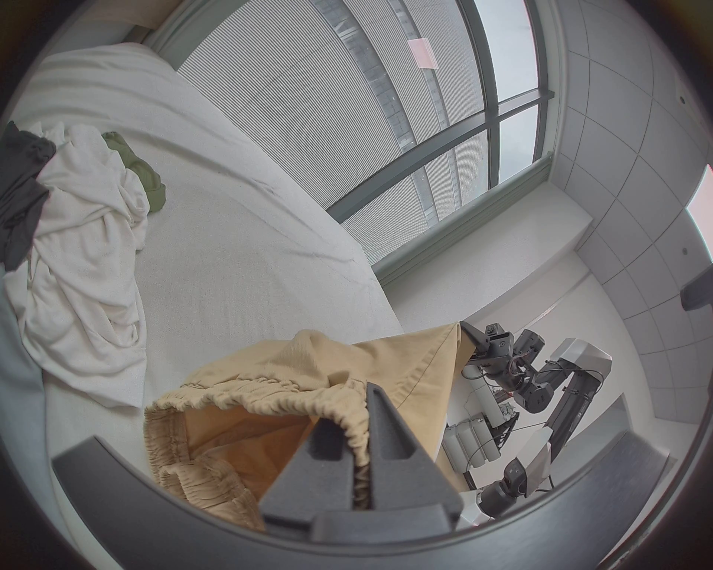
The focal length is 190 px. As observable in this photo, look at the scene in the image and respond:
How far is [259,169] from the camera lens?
1.932ft

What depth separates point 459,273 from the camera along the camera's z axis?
1876 millimetres

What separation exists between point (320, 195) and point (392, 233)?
0.744m

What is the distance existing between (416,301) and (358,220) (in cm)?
106.7

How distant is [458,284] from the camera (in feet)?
6.091

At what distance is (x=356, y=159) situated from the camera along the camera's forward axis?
1.160 metres

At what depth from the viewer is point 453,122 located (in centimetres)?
109.3

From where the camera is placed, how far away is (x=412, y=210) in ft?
5.183

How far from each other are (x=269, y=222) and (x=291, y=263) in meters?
0.129

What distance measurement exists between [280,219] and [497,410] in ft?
8.254

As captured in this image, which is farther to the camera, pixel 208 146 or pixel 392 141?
pixel 392 141

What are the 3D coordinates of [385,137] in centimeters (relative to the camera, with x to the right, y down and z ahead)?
(20.2, -100.4, 109.3)

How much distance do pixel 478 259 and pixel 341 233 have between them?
1508 millimetres

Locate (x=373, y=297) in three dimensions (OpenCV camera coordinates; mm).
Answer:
(95, 59, 1007)

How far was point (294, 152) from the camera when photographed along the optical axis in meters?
0.973

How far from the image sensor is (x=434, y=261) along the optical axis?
202.5cm

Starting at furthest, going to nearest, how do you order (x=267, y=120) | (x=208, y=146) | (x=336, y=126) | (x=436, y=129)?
(x=436, y=129)
(x=336, y=126)
(x=267, y=120)
(x=208, y=146)

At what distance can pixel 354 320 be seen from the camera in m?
0.604

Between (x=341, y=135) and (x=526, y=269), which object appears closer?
(x=341, y=135)

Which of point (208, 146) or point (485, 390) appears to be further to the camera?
point (485, 390)

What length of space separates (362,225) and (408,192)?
461 mm

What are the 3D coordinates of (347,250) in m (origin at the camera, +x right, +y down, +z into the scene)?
(-0.049, -0.202, 1.079)

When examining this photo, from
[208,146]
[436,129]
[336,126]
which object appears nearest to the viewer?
[208,146]
